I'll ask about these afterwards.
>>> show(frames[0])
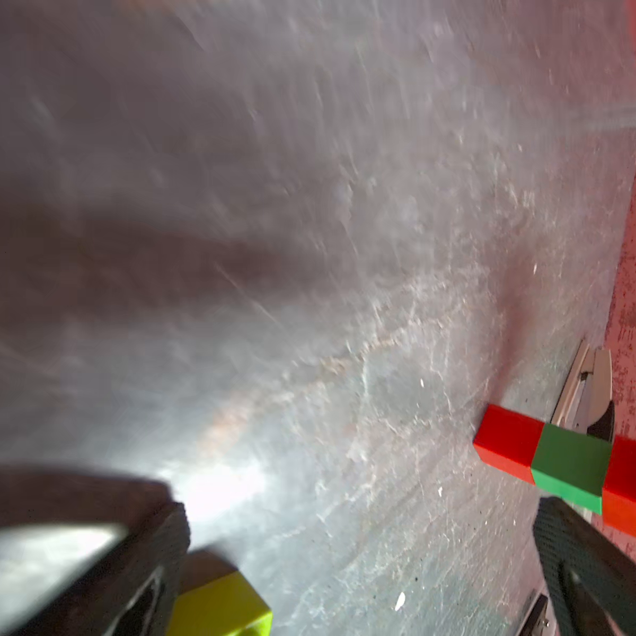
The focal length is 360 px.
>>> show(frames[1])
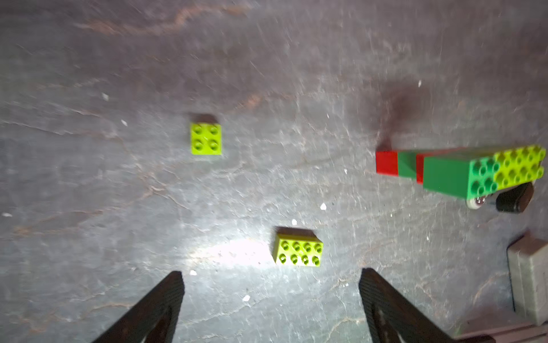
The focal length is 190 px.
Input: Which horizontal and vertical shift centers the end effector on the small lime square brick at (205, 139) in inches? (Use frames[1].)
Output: 2.9 left; 0.8 up
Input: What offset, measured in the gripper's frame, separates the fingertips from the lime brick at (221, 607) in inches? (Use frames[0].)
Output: 1.6 left; 1.1 down; 0.3 back
